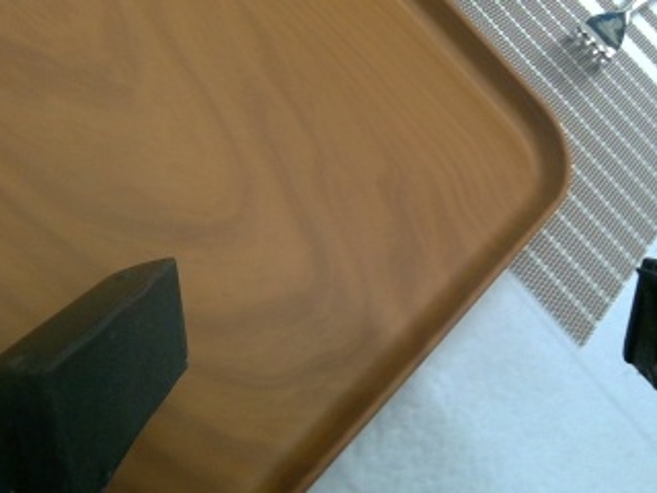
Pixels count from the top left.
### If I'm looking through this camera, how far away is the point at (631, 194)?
around 197 mm

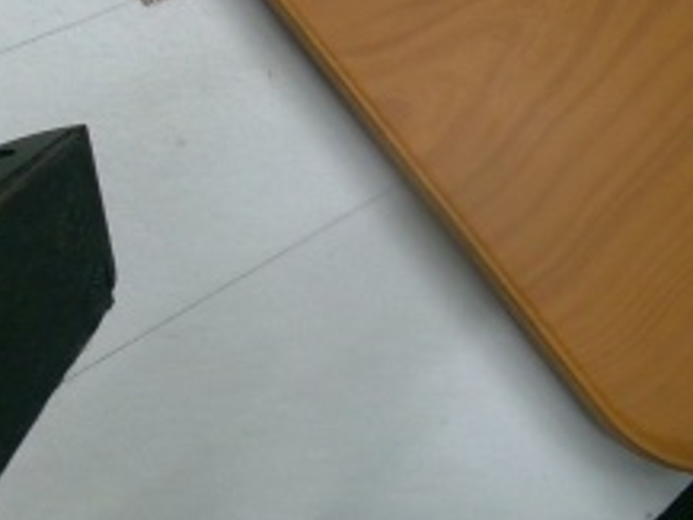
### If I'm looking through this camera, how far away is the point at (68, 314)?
around 83 mm

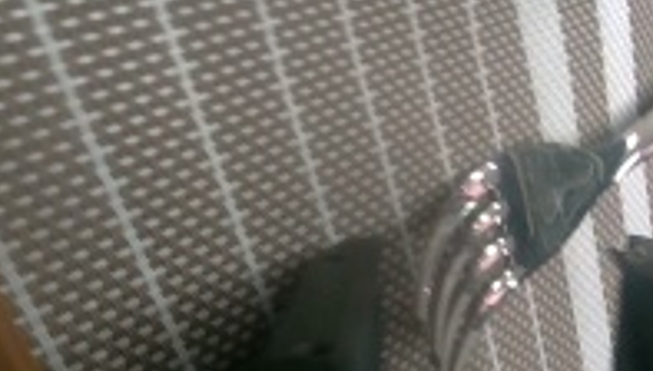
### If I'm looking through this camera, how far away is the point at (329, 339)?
around 69 mm

